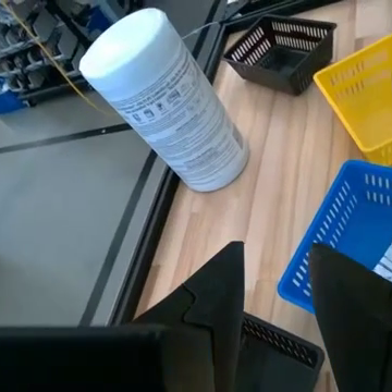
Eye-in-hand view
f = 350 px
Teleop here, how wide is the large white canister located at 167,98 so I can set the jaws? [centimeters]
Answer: 10.0 centimeters
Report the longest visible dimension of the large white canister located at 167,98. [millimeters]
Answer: 227 millimeters
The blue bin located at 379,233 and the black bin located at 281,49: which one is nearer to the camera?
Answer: the blue bin
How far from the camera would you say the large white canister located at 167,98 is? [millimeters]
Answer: 365 millimeters
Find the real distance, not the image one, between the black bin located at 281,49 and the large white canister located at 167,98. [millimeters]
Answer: 310 millimeters
